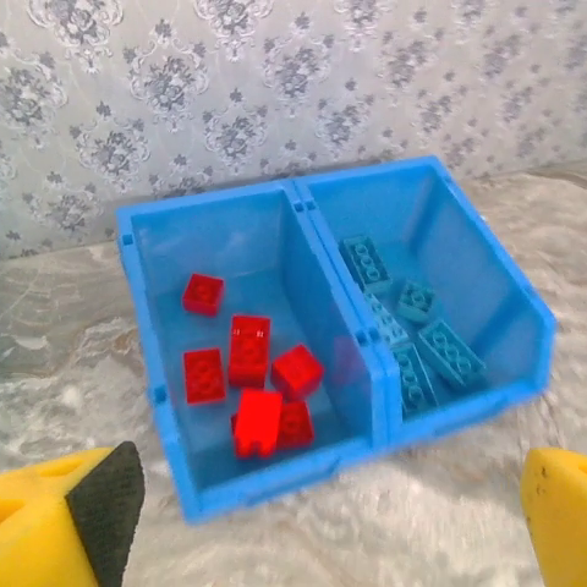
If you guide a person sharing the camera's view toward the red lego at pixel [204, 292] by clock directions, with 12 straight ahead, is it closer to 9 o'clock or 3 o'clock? 9 o'clock
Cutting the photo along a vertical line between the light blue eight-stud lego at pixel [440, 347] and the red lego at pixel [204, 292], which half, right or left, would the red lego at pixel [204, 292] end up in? left
